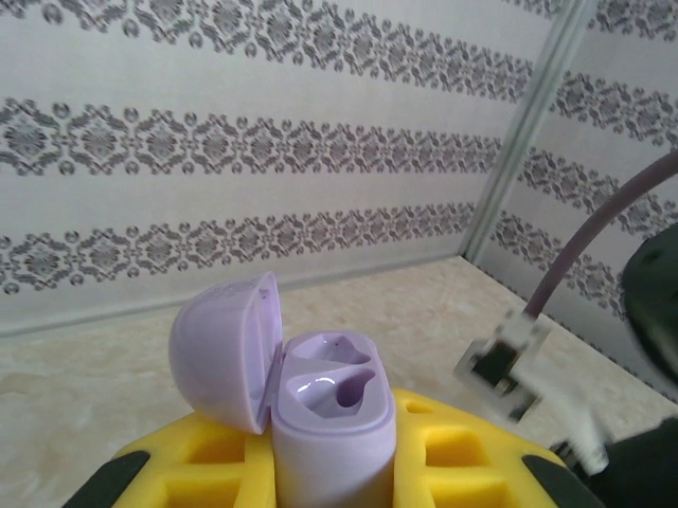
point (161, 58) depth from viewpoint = 404 millimetres.
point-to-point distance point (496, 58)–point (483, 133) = 128 millimetres.
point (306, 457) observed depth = 60 millimetres.
